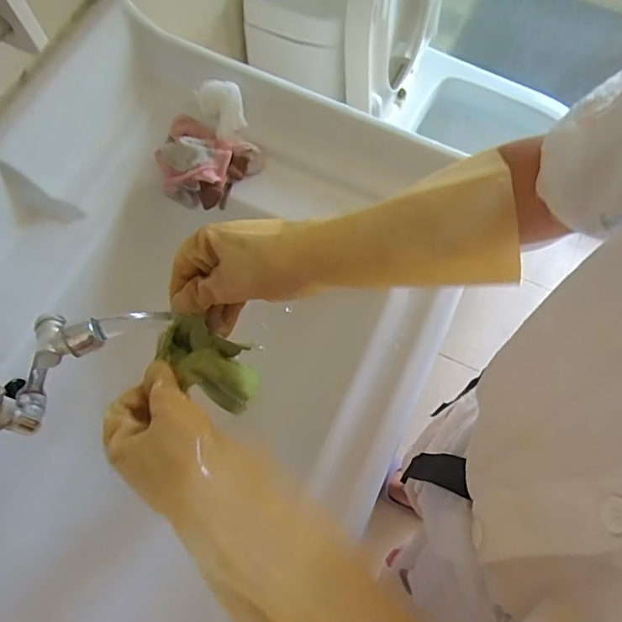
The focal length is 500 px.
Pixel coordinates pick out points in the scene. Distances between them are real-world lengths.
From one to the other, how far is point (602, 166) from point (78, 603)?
1.938 ft

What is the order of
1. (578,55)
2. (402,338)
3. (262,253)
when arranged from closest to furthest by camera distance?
(262,253)
(402,338)
(578,55)

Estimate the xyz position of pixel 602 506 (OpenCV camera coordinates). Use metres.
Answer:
(0.140, 0.094, 0.242)

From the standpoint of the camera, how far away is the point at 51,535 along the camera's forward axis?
0.54m

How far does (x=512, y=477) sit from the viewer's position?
29.7cm

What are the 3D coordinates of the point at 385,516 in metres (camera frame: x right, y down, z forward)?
(0.160, 0.442, 1.084)

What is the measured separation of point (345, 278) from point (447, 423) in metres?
0.29

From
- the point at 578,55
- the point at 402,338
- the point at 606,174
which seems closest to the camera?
the point at 606,174

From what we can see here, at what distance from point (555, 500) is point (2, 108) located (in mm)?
549

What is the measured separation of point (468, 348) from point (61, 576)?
1.05 meters

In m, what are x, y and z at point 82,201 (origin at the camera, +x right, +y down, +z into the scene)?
(-0.236, -0.113, 0.521)

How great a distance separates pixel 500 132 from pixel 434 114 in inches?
5.93

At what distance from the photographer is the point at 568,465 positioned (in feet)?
0.86

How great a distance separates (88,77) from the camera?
1.685 feet

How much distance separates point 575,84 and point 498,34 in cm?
24.4

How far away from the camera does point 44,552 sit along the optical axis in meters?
0.52

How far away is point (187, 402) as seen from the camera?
0.36m

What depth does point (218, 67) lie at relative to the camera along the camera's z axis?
20.93 inches

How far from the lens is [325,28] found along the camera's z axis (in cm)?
74.0

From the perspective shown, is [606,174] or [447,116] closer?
[606,174]

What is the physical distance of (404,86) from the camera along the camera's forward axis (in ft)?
3.37

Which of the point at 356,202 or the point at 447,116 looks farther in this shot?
the point at 447,116

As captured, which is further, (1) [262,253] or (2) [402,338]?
(2) [402,338]
